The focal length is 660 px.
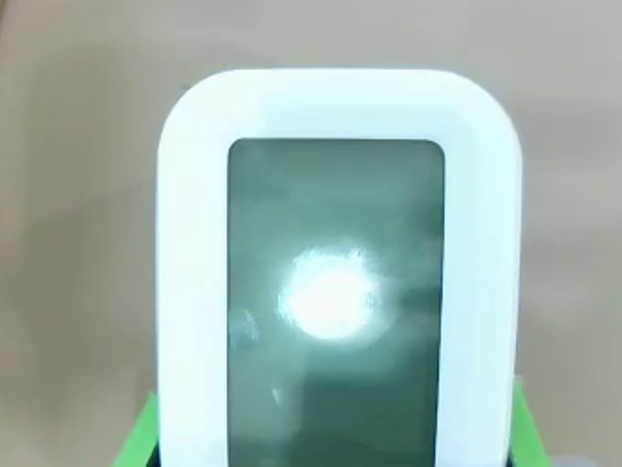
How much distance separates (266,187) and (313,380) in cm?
3.4

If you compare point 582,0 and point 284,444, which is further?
point 582,0

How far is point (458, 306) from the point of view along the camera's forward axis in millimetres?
110

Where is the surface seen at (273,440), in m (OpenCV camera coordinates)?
(-0.007, 0.036, 0.113)

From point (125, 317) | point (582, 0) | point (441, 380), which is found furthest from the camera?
point (125, 317)

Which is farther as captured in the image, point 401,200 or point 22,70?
point 22,70

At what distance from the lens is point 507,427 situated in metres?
0.109

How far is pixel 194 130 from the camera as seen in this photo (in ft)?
0.373

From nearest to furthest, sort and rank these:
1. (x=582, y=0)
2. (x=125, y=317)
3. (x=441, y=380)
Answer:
(x=441, y=380) → (x=582, y=0) → (x=125, y=317)

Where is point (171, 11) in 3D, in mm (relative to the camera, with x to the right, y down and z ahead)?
(-43, -67, 193)

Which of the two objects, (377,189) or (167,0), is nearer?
(377,189)

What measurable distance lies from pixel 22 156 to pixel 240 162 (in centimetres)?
12.0

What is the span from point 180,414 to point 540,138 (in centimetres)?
12.2

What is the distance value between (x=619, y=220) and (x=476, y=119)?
8.7cm

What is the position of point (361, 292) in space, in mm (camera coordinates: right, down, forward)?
(8, 10, 111)

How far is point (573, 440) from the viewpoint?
17.5cm

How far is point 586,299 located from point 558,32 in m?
0.076

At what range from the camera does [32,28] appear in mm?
201

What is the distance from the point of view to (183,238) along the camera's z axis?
0.114 metres

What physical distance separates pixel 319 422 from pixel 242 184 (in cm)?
4.3

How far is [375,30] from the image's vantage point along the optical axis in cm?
18.3

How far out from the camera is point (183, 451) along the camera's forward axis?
11.3cm

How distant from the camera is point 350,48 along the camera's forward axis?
184 millimetres
